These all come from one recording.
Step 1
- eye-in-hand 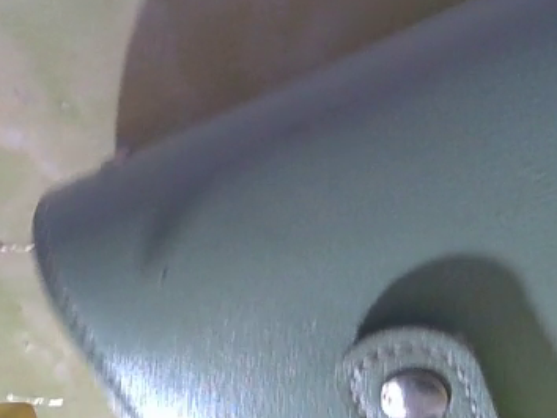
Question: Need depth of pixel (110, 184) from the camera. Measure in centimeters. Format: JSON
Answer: {"answer_cm": 9.5}

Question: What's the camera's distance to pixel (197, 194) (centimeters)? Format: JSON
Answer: {"answer_cm": 8.9}

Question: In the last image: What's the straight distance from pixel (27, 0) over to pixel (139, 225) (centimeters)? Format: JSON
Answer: {"answer_cm": 5.8}

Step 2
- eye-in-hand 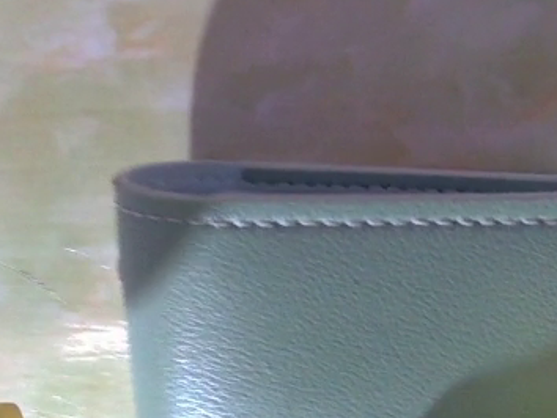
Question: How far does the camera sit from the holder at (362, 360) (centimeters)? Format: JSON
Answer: {"answer_cm": 7.7}

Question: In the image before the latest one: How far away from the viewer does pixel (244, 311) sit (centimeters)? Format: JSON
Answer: {"answer_cm": 9.2}

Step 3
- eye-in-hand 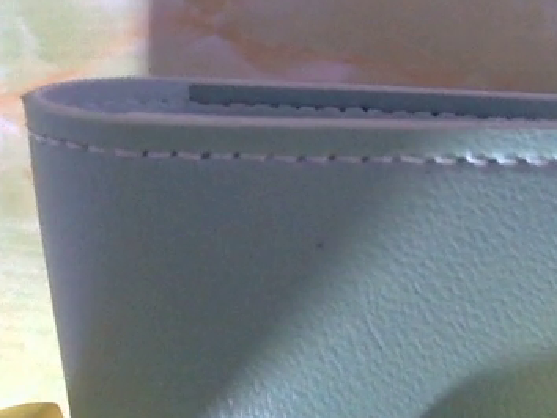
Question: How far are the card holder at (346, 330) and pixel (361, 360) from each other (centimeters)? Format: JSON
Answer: {"answer_cm": 0.4}

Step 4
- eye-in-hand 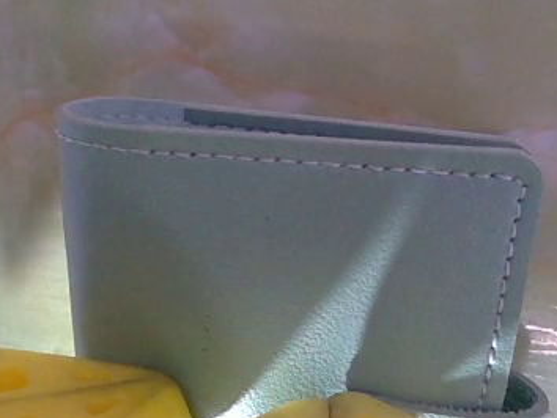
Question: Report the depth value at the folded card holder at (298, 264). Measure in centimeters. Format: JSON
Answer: {"answer_cm": 9.3}

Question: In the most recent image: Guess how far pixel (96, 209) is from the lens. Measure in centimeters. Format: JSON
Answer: {"answer_cm": 9.9}

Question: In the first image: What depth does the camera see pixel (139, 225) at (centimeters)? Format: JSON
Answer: {"answer_cm": 9.2}

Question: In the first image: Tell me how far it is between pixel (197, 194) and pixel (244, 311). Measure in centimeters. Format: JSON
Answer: {"answer_cm": 1.9}

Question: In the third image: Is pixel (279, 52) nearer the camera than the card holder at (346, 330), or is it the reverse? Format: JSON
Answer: {"answer": "card holder at (346, 330)"}

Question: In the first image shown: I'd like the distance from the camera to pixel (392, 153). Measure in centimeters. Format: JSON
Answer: {"answer_cm": 8.2}

